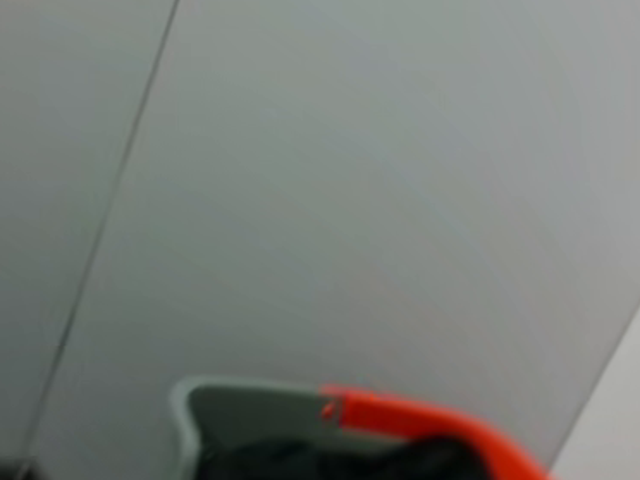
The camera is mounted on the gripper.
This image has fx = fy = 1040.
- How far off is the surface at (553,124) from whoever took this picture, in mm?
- Approximately 696 mm
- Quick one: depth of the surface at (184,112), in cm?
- Approximately 65.4 cm
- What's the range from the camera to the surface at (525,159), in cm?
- Approximately 70.0 cm
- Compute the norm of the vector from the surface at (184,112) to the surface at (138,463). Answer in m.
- Approximately 0.259 m
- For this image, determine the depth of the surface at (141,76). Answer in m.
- Approximately 0.642 m
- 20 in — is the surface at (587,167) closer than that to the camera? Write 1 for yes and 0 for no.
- 0
